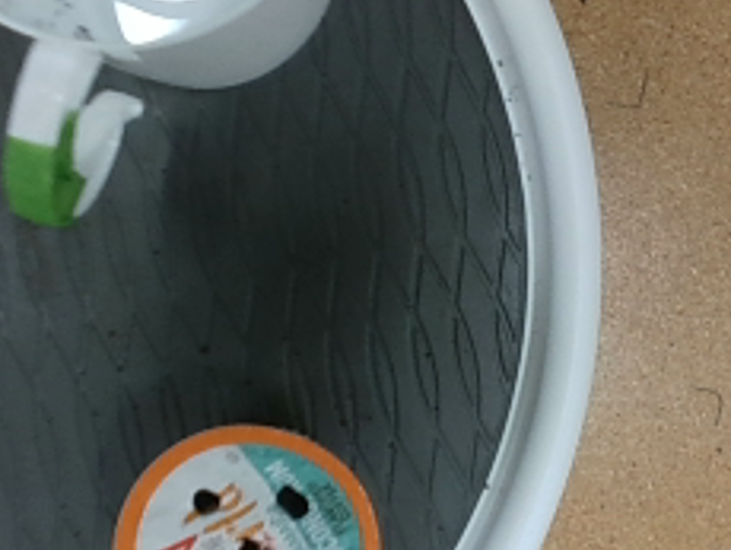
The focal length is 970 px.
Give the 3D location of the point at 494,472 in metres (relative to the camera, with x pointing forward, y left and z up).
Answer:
(0.230, -0.031, -0.047)

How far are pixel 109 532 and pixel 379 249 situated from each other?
93 mm

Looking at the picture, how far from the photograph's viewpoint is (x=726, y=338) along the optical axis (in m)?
0.413

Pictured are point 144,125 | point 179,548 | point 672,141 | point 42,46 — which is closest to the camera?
point 42,46

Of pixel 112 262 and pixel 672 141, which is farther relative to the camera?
pixel 672 141

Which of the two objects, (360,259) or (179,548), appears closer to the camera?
(179,548)

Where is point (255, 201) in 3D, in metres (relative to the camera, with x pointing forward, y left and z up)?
(0.231, 0.026, 0.017)

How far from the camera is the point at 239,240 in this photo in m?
0.231

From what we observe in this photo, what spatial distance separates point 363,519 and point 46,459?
0.087 metres

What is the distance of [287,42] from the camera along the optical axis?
8.42 inches

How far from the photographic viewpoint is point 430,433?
0.231 meters

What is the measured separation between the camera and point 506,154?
231mm

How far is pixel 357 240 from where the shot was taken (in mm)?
231

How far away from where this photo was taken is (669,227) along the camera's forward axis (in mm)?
411

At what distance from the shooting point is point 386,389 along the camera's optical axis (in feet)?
0.760

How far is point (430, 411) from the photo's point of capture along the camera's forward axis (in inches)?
9.11

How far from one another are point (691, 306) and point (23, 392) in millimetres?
285

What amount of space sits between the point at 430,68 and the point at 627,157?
20.3 cm

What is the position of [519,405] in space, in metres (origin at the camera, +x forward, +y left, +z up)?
(0.230, -0.037, -0.031)

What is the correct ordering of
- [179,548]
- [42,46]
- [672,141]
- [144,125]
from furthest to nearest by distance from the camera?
[672,141] → [144,125] → [179,548] → [42,46]

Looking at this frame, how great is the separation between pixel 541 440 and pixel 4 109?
0.478 ft

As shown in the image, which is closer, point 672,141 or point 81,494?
point 81,494

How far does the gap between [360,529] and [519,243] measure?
0.082 meters
